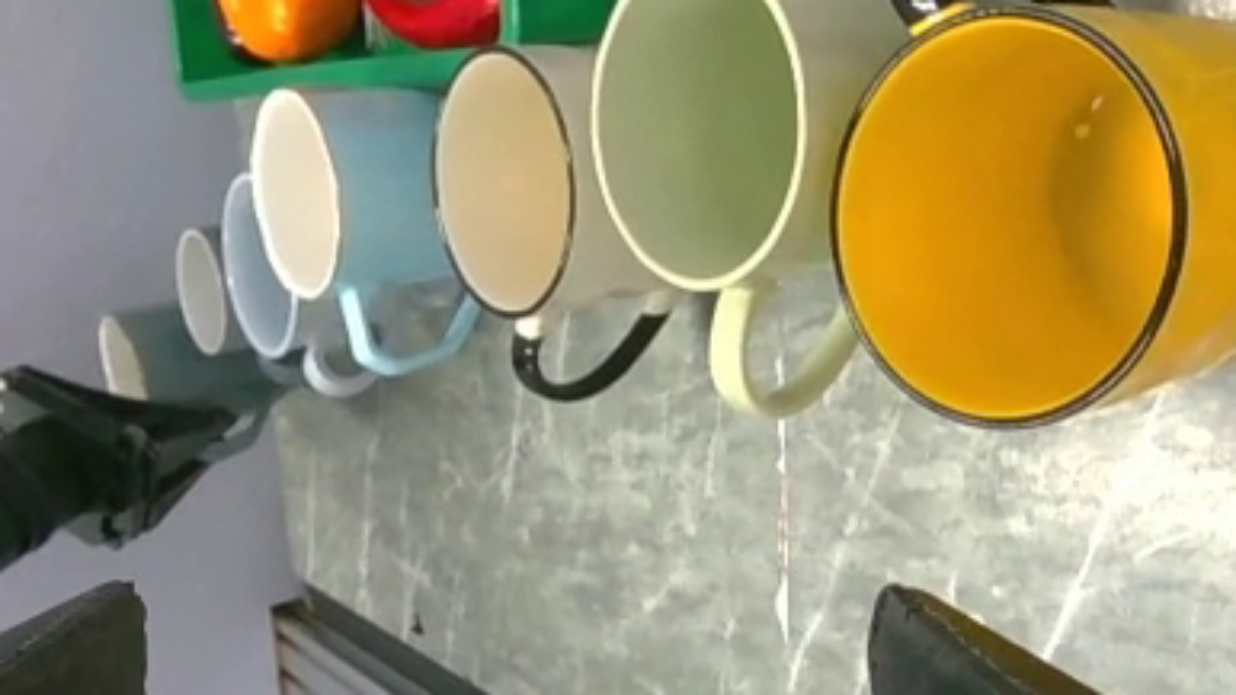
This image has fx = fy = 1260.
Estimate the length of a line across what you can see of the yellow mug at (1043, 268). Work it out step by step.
Real size ≈ 9.0 cm
Edge pixels: (975, 421), (1158, 15)
Size in pixels = √((1158 − 975)² + (421 − 15)²) = 445 px
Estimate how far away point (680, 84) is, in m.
0.365
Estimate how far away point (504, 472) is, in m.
0.627
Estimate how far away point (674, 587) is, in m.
0.527
